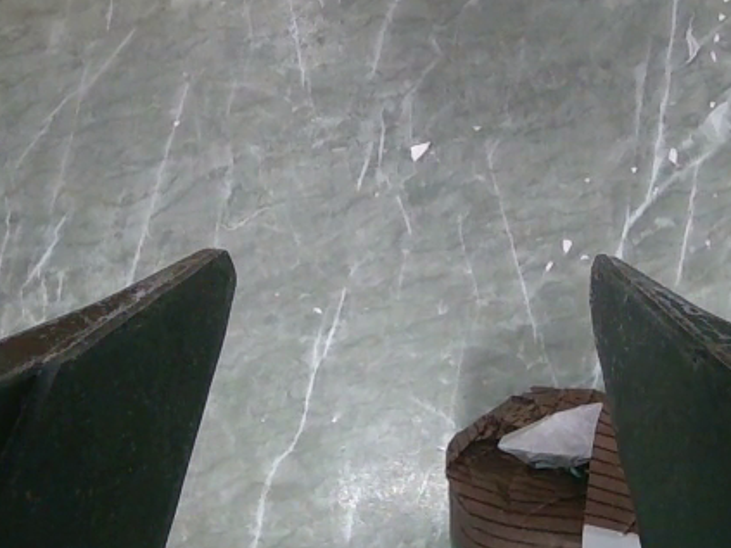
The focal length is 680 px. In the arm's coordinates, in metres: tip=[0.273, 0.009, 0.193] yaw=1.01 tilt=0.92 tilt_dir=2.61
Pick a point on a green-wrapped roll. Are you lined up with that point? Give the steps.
Green-wrapped roll: pixel (550, 497)
Spot straight below the gripper: (456, 246)
Gap right in the picture ≈ 0.034 m
Gap up in the picture ≈ -0.084 m
Picture right, in the arm's axes = (cos(yaw), sin(yaw)) = (cos(1.01), sin(1.01)) = (0.532, 0.847)
Picture up, in the arm's axes = (-sin(yaw), cos(yaw)) = (-0.847, 0.532)
Move = gap right · picture right + gap up · picture up = 0.034 · (0.532, 0.847) + (-0.084) · (-0.847, 0.532) = (0.089, -0.016) m
New position = tip + move = (0.273, 0.009) + (0.089, -0.016) = (0.362, -0.007) m
Distance to move = √(0.089² + (-0.016)²) = 0.090 m
Lined up (within 0.02 m)? 0.090 ≥ 0.02, so no
